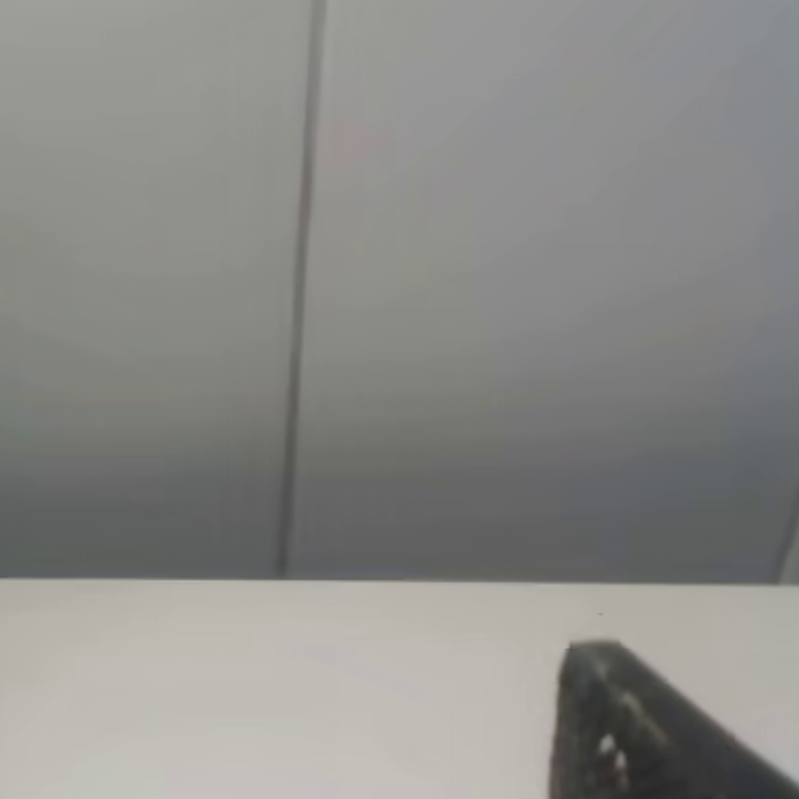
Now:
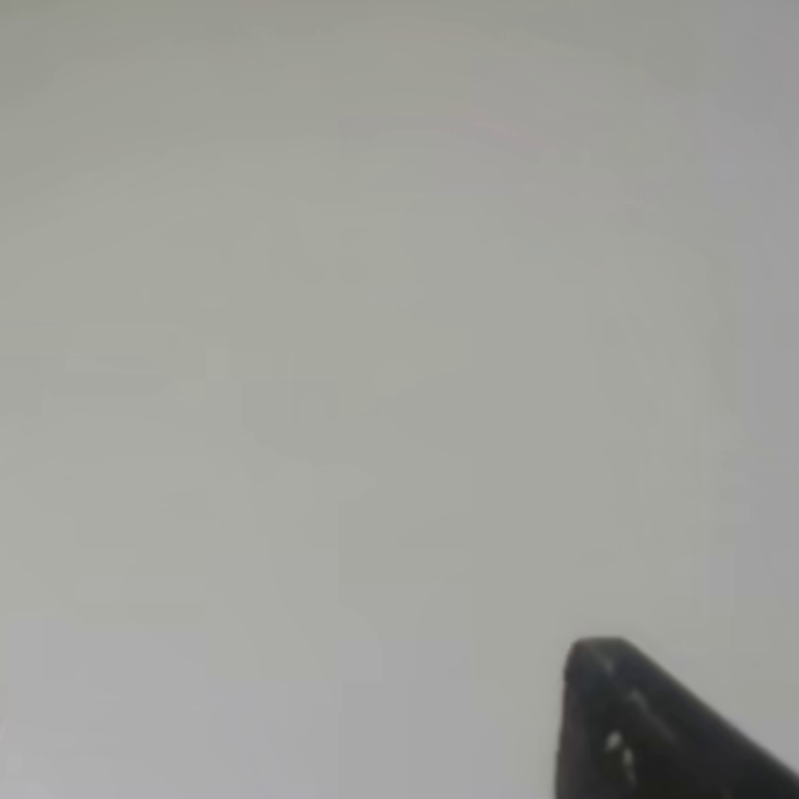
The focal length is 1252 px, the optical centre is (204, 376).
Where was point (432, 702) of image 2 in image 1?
out of view
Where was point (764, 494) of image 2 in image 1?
out of view
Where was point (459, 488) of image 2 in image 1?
out of view
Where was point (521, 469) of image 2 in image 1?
out of view
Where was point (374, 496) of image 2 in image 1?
out of view
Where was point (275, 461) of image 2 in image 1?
out of view
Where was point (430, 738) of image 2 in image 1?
out of view
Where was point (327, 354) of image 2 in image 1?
out of view
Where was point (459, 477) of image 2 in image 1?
out of view
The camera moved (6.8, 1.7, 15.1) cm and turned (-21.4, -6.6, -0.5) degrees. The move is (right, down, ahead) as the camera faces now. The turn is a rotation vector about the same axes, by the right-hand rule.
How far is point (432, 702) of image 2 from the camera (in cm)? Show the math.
Match in image 1: out of view, so can't triangulate
Estimated depth ≈ 38.1 cm
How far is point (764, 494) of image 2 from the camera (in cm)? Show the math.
Match in image 1: out of view, so can't triangulate
Estimated depth ≈ 42.7 cm
